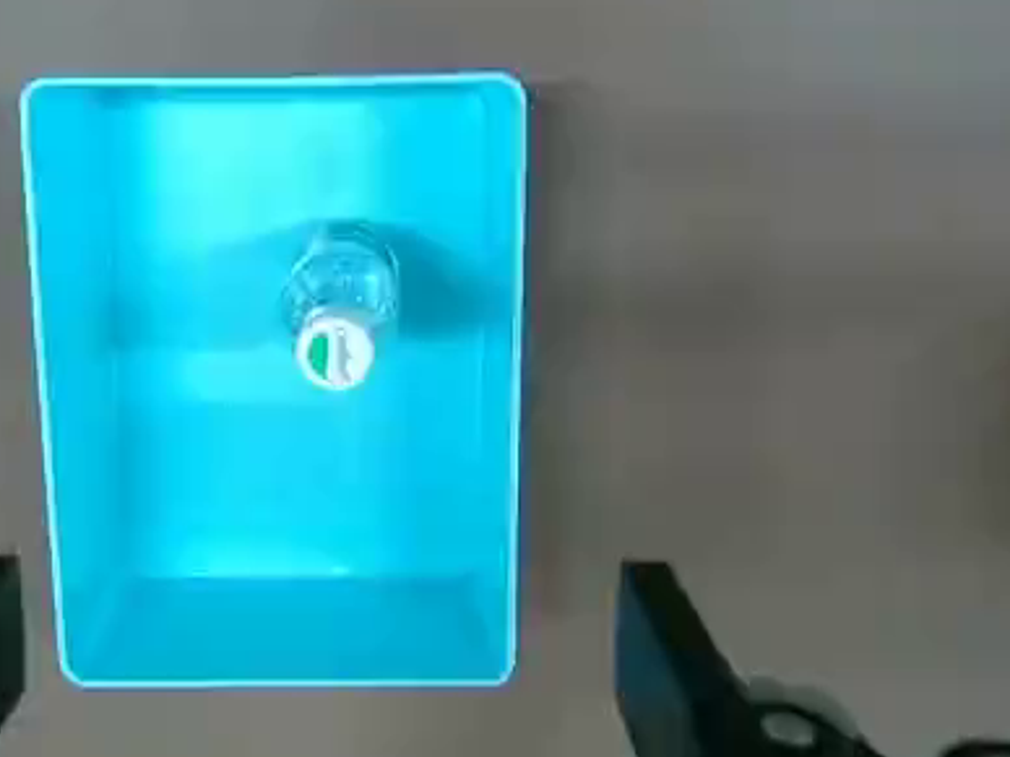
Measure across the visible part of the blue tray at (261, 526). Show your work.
Real size ~ 33.3 cm
Opposite edges: (272, 79), (280, 682)
Size in pixels = sqrt((280 - 272)**2 + (682 - 79)**2) = 603 px
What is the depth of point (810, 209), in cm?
59.1
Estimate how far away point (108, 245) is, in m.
0.591
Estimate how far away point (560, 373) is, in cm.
61.0
